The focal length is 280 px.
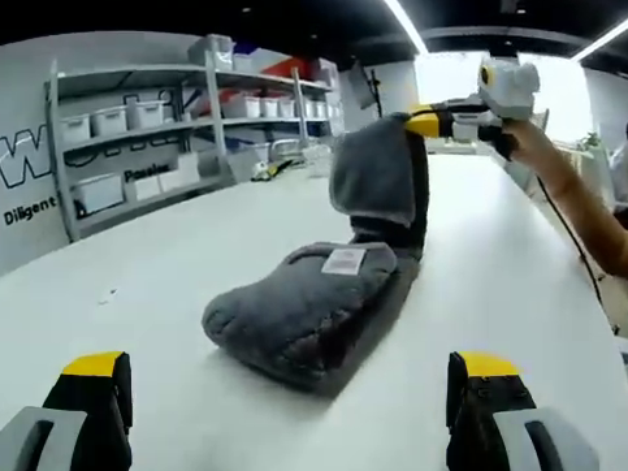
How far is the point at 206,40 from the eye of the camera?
2191 millimetres

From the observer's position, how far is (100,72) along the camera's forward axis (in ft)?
4.34

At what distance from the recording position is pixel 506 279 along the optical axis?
0.25m

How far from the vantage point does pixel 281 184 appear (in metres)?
1.09

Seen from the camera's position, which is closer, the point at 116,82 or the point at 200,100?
the point at 116,82

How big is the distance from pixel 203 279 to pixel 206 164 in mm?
2648

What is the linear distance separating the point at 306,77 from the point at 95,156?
3.93 m

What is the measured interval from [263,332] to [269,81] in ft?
11.76

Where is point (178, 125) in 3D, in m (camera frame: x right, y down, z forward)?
(-1.136, -0.948, 2.019)

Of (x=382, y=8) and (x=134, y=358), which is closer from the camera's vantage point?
(x=134, y=358)

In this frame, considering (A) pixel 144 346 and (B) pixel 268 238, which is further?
(B) pixel 268 238

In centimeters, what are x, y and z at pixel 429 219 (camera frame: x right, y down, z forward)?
(21.2, -2.9, 47.3)

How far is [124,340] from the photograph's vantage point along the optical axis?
218 millimetres

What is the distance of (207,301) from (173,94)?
10.231 feet

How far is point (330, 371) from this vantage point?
0.16 metres

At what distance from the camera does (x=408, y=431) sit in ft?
0.40

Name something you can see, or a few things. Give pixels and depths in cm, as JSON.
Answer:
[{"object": "grey towel", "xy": [302, 315], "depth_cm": 17.1}, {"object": "white table", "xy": [61, 303], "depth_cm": 28.6}]

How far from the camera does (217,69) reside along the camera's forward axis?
7.648 feet
